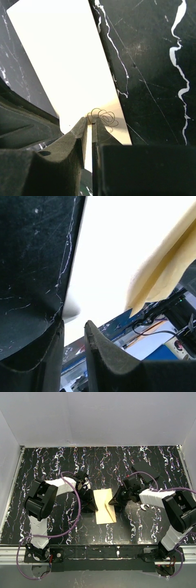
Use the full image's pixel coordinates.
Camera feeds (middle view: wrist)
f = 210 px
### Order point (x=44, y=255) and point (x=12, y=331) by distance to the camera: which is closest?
The closer one is point (x=44, y=255).

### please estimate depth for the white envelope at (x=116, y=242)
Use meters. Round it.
It's 0.10m away.

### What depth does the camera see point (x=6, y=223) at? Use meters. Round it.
Around 0.06m.

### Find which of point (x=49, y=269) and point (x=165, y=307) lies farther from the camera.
That's point (x=165, y=307).

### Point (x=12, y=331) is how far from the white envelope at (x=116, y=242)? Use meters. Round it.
I'd say 0.07m.

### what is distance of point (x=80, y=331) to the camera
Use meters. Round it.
Roughly 0.20m from the viewpoint.

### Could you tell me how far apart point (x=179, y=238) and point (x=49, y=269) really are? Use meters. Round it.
It comes to 0.10m.

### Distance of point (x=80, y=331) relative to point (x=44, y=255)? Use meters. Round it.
About 0.14m.

